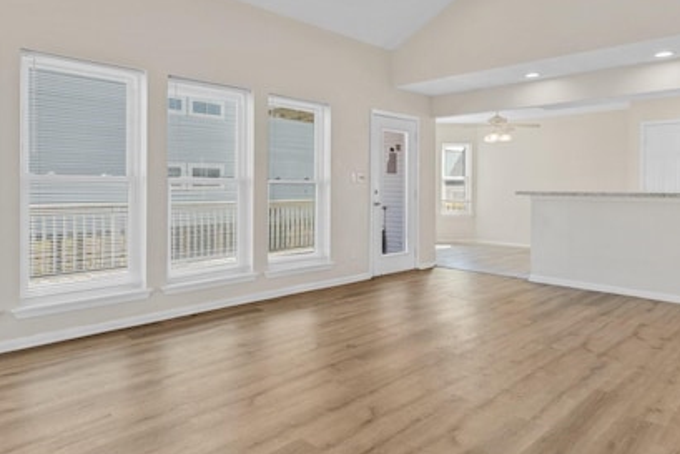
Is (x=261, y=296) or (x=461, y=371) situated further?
(x=261, y=296)

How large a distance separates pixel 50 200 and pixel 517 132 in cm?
859

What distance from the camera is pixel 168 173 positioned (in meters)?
4.32

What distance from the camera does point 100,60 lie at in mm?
3723

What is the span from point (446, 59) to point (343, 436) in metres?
4.76

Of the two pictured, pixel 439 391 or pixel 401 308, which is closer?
pixel 439 391

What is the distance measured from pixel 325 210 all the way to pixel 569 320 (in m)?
2.74

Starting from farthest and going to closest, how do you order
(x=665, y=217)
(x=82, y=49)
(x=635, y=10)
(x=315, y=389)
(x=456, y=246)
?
1. (x=456, y=246)
2. (x=665, y=217)
3. (x=635, y=10)
4. (x=82, y=49)
5. (x=315, y=389)

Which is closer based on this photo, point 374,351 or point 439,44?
point 374,351

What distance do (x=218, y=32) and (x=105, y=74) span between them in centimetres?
118

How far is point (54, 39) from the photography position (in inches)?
137

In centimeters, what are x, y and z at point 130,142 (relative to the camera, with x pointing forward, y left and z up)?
(409, 184, 74)

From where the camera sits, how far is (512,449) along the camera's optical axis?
2429 mm

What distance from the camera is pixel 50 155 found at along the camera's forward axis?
11.9 ft

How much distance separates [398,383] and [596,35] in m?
3.91

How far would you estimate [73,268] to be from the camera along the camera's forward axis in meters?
3.87

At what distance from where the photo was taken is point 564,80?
599 cm

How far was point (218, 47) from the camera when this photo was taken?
4.52 meters

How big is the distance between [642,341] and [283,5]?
4417 millimetres

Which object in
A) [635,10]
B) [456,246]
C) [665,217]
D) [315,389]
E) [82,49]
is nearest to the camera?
[315,389]

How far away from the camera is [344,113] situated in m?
5.87

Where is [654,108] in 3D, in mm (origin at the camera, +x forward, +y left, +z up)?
(7920, -4903, 1883)

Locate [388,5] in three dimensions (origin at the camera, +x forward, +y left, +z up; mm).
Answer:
(5427, -541, 2532)
